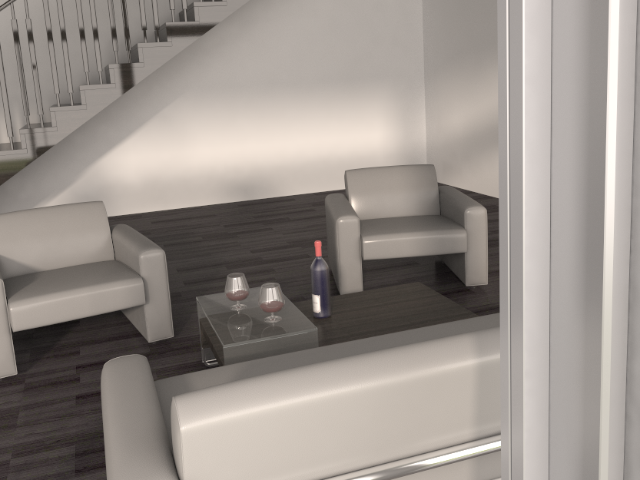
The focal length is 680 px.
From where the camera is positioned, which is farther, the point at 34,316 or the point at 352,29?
the point at 352,29

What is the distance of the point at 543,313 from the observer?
121cm

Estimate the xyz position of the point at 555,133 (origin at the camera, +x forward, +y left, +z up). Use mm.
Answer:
(1129, -393, 178)

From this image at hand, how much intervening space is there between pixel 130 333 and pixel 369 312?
1463 millimetres

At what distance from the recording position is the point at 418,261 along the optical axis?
501cm

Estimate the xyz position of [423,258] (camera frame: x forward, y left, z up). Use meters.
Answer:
(5.08, -0.77, -0.14)

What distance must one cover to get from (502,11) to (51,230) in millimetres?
3365

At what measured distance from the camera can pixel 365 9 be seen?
7859 mm

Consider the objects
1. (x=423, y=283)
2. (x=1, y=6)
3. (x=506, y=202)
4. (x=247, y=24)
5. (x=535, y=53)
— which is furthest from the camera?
(x=247, y=24)

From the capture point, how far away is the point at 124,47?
7.08 metres

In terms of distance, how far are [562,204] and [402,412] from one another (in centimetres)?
75

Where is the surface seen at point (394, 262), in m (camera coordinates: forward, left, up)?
(5.02, -0.55, -0.16)

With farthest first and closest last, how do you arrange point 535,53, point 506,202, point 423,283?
point 423,283, point 506,202, point 535,53

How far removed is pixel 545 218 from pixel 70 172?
266 inches

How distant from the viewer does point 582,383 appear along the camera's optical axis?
3.81 feet

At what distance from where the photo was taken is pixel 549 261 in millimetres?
1192

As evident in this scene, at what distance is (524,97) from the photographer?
3.63 ft

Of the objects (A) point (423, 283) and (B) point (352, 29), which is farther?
(B) point (352, 29)

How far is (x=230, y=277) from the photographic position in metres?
3.11

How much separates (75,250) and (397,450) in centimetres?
279

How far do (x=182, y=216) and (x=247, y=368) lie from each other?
197 inches

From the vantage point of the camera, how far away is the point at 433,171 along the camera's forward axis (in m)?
4.80
